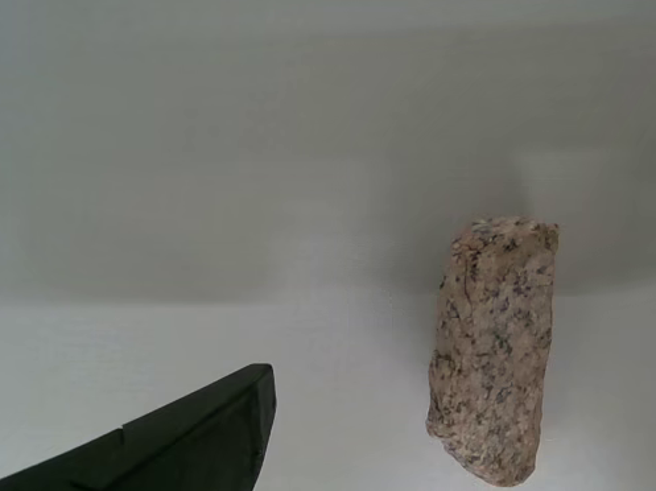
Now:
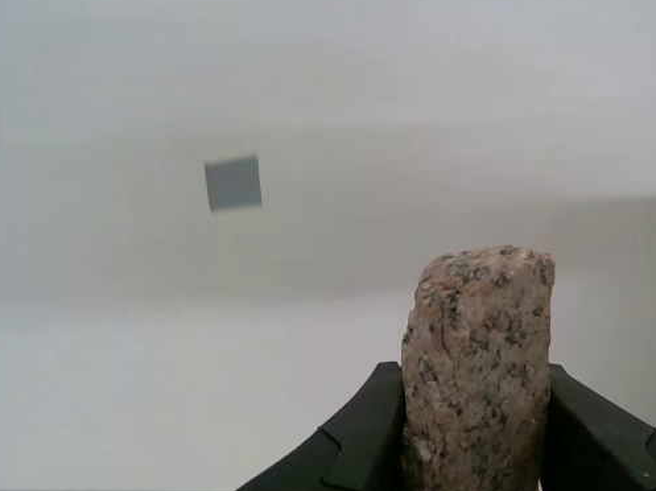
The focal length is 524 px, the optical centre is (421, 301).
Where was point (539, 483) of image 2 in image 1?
on the gripper
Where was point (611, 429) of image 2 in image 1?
on the gripper
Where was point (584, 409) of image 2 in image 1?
on the gripper
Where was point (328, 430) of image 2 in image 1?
on the gripper
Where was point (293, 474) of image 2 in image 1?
on the gripper
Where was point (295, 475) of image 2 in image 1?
on the gripper
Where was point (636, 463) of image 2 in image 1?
on the gripper
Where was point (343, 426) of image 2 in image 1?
on the gripper
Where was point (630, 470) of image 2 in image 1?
on the gripper
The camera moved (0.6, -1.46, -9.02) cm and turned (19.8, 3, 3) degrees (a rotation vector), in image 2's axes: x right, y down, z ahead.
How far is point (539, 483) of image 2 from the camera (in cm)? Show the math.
Same point in image 1: it moves with the camera, so can't triangulate
Estimated depth ≈ 9.2 cm
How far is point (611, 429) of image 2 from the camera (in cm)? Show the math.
Same point in image 1: it moves with the camera, so can't triangulate
Estimated depth ≈ 7.5 cm
